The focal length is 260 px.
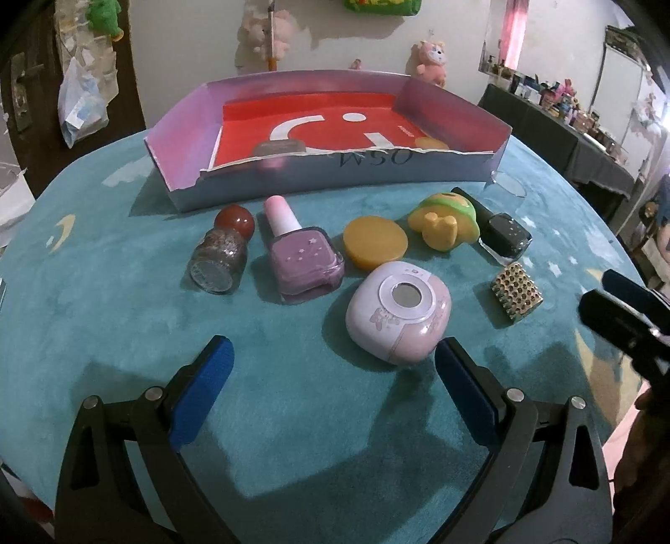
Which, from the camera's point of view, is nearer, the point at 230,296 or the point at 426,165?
the point at 230,296

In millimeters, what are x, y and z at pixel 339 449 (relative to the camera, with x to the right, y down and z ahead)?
(3, 77, 89)

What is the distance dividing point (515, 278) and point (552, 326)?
0.055 m

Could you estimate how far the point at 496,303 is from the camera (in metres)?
0.138

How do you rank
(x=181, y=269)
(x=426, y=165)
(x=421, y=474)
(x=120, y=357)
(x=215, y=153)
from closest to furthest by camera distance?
(x=421, y=474)
(x=120, y=357)
(x=181, y=269)
(x=426, y=165)
(x=215, y=153)

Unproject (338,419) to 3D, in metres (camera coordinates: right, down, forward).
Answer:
(0.003, 0.066, 0.098)

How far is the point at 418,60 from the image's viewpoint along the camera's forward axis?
35.94 inches

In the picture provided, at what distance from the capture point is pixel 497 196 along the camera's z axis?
0.628 ft

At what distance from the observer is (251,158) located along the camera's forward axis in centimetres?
14.9

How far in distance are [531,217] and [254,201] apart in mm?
261

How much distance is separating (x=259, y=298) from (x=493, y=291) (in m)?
0.143

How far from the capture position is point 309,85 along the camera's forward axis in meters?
0.300

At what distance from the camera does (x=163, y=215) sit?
17.7 cm

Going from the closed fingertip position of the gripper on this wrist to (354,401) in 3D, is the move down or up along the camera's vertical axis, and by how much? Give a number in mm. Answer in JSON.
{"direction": "down", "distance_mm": 25}

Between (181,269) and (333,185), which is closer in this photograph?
(181,269)

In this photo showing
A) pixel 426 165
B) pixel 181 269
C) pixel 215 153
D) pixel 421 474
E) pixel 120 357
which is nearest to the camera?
pixel 421 474

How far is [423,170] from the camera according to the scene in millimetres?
200

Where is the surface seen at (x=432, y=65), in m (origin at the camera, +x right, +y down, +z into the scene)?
(0.465, -0.941, 0.868)

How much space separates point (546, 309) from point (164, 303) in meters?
0.250

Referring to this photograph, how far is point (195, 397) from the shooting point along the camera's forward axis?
7.2 cm

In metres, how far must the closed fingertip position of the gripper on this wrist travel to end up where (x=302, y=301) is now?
0.023

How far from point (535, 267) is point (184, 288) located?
0.824 ft

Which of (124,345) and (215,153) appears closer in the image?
(124,345)

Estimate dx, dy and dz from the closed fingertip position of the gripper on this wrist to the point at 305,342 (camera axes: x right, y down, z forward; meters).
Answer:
(-0.013, 0.002, -0.010)

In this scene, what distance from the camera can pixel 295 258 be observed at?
130 mm

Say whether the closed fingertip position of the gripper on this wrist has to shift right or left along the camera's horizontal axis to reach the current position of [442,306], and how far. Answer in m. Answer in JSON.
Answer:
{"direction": "right", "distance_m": 0.050}

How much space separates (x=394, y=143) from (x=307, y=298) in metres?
0.222
